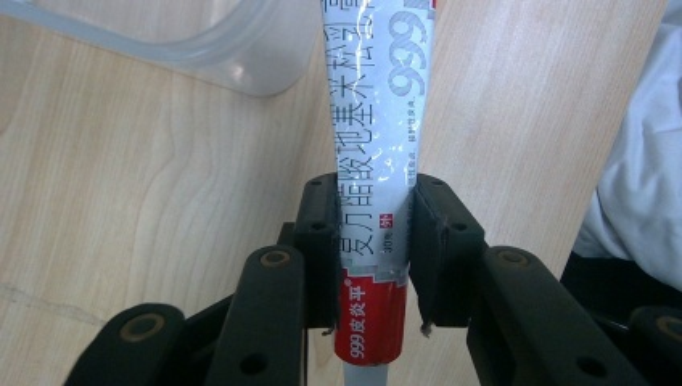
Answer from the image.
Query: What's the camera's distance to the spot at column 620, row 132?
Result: 22.0 centimeters
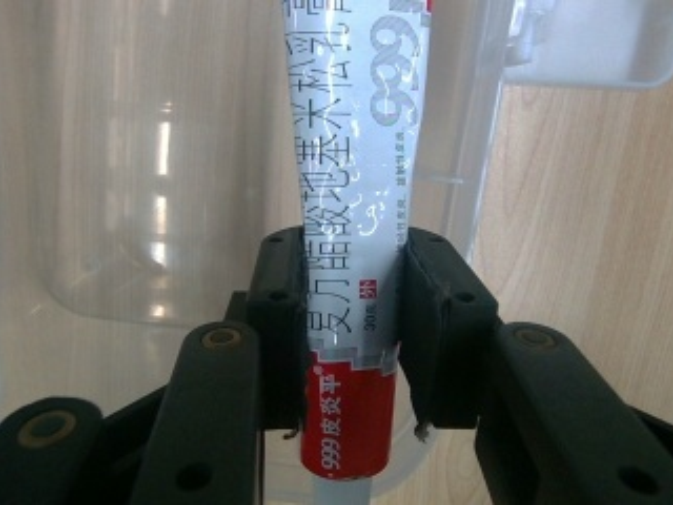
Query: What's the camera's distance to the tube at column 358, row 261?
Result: 9.1 centimeters
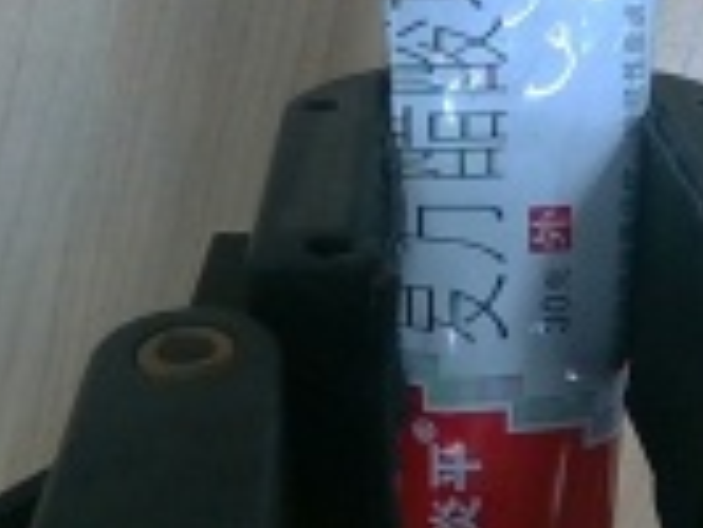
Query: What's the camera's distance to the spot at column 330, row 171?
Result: 9.0 centimeters
